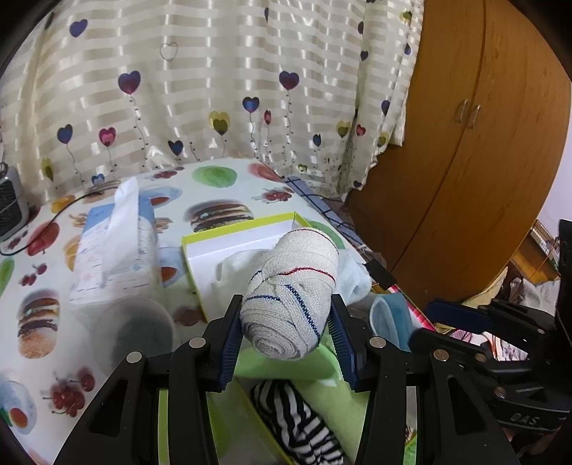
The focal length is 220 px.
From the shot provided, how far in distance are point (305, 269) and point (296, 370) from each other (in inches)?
2.86

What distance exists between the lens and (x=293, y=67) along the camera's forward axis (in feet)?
1.674

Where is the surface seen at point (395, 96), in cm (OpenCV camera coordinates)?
(42.1, -55.8, 62.4)

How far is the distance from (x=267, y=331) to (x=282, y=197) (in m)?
0.311

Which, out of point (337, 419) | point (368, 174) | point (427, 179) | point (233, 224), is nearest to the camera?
point (337, 419)

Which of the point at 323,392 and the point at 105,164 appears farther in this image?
the point at 105,164

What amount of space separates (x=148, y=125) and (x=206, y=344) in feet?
1.937

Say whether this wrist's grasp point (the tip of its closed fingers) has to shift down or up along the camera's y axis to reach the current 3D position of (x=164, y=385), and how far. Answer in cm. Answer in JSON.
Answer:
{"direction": "down", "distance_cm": 1.8}

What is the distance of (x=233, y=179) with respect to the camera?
1.309 feet

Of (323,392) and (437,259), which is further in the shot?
(437,259)

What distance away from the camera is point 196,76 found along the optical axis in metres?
0.397

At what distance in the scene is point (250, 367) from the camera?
12.5cm

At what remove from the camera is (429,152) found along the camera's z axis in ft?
2.186

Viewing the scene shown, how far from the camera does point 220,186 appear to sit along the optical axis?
0.377 metres

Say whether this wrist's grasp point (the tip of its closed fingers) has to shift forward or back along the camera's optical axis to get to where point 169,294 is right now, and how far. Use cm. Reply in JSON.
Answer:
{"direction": "forward", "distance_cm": 7.4}

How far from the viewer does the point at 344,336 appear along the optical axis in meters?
0.081

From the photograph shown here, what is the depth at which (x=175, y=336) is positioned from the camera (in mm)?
121

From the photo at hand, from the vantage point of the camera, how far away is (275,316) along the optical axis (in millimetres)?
88

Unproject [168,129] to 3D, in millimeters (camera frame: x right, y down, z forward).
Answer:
(-303, -294, 458)

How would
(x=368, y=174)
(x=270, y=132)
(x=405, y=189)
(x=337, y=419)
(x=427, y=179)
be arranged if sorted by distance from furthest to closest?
(x=368, y=174)
(x=405, y=189)
(x=427, y=179)
(x=270, y=132)
(x=337, y=419)

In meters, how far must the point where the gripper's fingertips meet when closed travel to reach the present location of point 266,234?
0.162

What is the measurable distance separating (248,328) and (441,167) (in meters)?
0.882

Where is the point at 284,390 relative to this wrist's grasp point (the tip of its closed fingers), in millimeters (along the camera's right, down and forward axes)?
(-1, 70, 1)

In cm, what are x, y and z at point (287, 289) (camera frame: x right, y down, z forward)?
(0.1, 2.0, 9.2)

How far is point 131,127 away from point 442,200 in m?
1.042

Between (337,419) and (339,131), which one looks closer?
(337,419)

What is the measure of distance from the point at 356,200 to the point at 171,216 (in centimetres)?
92.3
